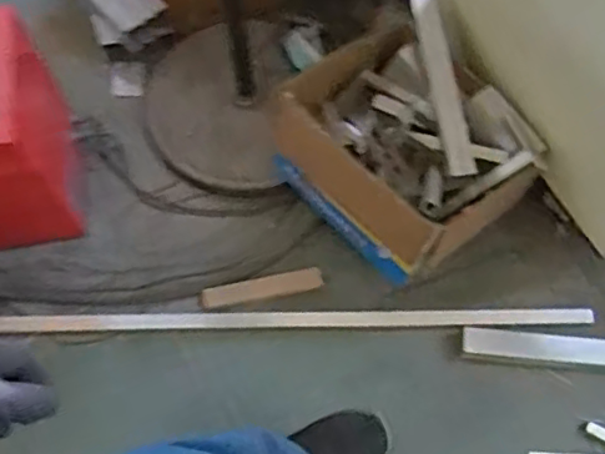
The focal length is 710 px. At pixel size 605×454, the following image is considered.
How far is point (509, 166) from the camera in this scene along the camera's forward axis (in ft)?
3.745

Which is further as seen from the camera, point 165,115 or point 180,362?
point 165,115

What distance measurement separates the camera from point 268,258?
1.275 metres

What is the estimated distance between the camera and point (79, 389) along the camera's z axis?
115.9 cm

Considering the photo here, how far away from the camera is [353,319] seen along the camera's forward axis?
3.967ft

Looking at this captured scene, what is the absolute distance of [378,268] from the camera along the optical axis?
1.202 meters

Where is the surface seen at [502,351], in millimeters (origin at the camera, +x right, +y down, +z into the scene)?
(341, 212, 1196)

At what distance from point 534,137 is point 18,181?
90.1 centimetres

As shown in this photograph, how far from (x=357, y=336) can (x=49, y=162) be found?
63.5cm

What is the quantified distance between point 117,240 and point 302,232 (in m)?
0.334

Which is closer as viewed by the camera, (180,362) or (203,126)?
(180,362)

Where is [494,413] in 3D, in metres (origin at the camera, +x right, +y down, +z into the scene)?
(0.324, 0.315, 1.181)

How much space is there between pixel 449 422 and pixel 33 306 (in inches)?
28.93

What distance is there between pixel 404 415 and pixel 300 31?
769mm

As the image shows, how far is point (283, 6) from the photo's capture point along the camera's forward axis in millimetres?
1411

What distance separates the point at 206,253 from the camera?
128.7cm

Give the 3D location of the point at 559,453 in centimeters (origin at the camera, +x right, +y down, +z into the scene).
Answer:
(42.7, 37.6, 115.9)

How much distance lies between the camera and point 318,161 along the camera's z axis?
1.262m

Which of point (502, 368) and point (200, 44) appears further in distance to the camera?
point (200, 44)

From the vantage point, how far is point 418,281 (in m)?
1.270

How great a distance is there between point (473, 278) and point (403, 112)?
1.127ft
